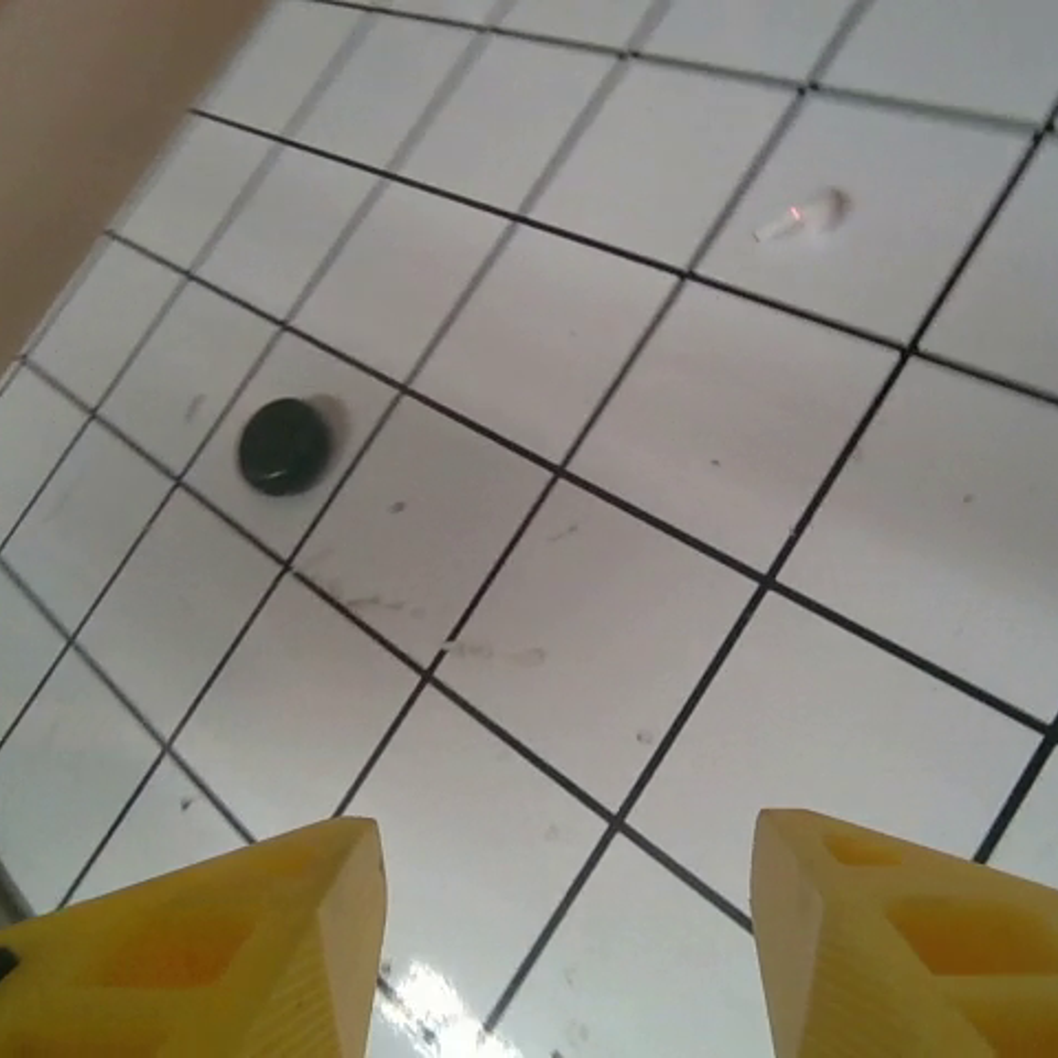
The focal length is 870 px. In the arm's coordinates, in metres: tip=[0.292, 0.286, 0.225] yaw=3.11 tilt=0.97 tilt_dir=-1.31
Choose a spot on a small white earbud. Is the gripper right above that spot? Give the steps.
Small white earbud: pixel (807, 214)
Where the gripper would land: (833, 915)
Offset right in the picture ≈ 0.031 m (measured in the arm's xy plane; from this camera angle, the point appears left of the landing spot)
Offset up in the picture ≈ 0.261 m
Picture right, in the arm's axes = (cos(yaw), sin(yaw)) = (cos(3.11), sin(3.11)) = (-1.000, 0.032)
Picture up, in the arm's axes = (-sin(yaw), cos(yaw)) = (-0.032, -1.000)
Move = offset right · picture right + offset up · picture up = 0.031 · (-1.000, 0.032) + 0.261 · (-0.032, -1.000) = (-0.039, -0.260) m
Goal = tip + move = (0.292, 0.286) + (-0.039, -0.260) = (0.253, 0.026) m
Length of the move = √((-0.039)² + (-0.260)²) = 0.263 m
Lined up (within 0.02 m)? 0.263 ≥ 0.02, so no
